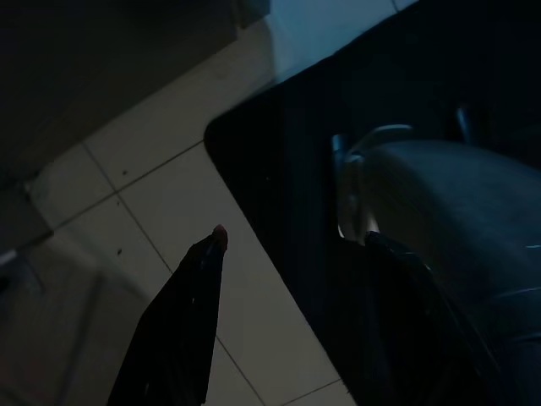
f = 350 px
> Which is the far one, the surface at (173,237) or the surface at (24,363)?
the surface at (24,363)
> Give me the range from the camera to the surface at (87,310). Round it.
0.67 m
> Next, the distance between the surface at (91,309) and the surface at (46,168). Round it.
0.28 m
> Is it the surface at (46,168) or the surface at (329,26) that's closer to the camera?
the surface at (329,26)
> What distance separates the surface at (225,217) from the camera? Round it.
0.62 m
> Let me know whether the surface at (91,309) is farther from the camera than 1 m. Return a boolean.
false
